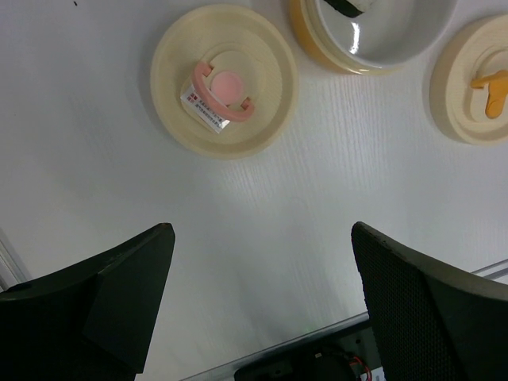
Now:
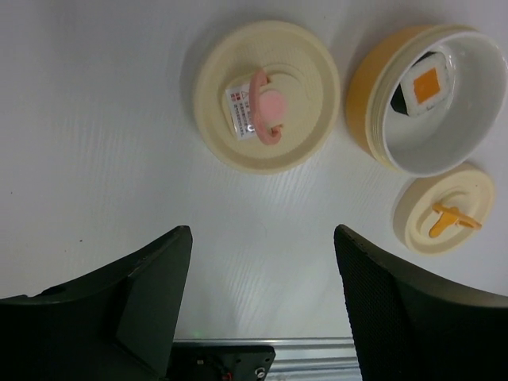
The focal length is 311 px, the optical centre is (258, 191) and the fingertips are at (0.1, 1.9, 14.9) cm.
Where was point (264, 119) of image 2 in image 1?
[227, 102]
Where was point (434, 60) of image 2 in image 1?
out of view
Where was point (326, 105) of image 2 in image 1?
[279, 55]
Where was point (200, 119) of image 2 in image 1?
[175, 133]
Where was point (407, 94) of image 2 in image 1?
out of view
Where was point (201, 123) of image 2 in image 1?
[178, 136]
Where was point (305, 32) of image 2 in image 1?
[220, 6]
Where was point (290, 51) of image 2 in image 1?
[217, 31]
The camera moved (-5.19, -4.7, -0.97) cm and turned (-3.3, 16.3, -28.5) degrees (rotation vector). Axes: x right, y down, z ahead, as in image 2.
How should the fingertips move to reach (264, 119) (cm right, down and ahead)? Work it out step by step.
In image 1: (227, 102)
Lens distortion: small
With the camera's turn undone = (227, 102) rotated by (3.3, -16.3, 28.5) degrees = (191, 51)
Shift in x = 191 - 264 = -73 px
Pixels from centre = 191 - 258 = -67 px
Depth = (focal length * move right - pixels from centre * move ahead) / shift = (311 * (-5.19) - (-67) * (-0.97)) / (-73) = (-1614.09 - 64.99) / (-73) = -1679.08 / (-73) = 23.0 cm
Right of the camera = (x - centre x) * depth / focal length = (264 - 258) * 23.0 / 311 = 0.4 cm
Down from the camera = (y - centre y) * depth / focal length = (119 - 191) * 23.0 / 311 = -5.3 cm
From the fingertips = (right, down, depth) - fingertips = (0.4, -5.3, 23.0) - (0.1, 1.9, 14.9) = (0.3, -7.2, 8.1) cm
Between the fingers? no
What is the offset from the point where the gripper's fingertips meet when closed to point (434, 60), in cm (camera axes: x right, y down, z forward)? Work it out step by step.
In image 1: out of view, so can't triangulate
Estimated depth ~ 23.2 cm
Right of the camera ~ 13.4 cm
Down from the camera ~ -9.9 cm
From the fingertips = (right, down, depth) - fingertips = (13.4, -9.9, 23.2) - (0.1, 1.9, 14.9) = (13.3, -11.8, 8.3) cm
Between the fingers? no
